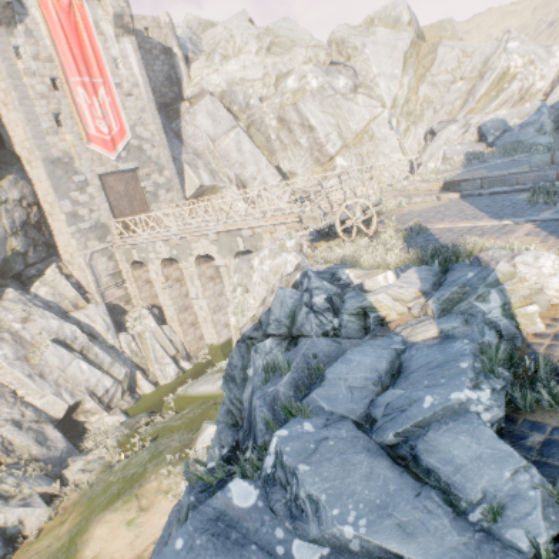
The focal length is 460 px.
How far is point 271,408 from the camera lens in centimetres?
485

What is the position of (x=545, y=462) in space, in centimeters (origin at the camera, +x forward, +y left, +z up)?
(332, -207, -143)

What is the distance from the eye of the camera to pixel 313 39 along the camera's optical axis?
138 feet

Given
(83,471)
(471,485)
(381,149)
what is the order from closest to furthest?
(471,485) < (83,471) < (381,149)

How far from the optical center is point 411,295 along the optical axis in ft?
23.1

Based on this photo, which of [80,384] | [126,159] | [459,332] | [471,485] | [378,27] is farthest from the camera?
[378,27]

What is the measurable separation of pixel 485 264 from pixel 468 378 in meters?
3.37

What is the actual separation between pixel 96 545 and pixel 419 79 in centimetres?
3809

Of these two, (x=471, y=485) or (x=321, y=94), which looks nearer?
(x=471, y=485)

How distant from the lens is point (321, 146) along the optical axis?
1455 inches

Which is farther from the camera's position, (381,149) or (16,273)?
(381,149)

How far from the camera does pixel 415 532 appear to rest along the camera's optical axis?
8.94 ft

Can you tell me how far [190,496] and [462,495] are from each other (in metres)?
2.62

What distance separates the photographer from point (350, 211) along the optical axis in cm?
1244

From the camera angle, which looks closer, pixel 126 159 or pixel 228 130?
pixel 126 159

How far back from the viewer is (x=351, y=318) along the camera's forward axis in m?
7.09

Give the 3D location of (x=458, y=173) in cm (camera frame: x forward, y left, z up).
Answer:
(2229, -880, 512)

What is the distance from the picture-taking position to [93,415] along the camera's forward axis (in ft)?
79.4

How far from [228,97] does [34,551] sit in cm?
3371

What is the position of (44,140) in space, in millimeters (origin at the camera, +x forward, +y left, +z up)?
(26727, 12817, 7523)

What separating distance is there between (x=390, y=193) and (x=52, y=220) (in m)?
19.9

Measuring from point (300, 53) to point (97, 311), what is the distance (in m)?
27.6

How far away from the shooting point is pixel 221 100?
3870 cm
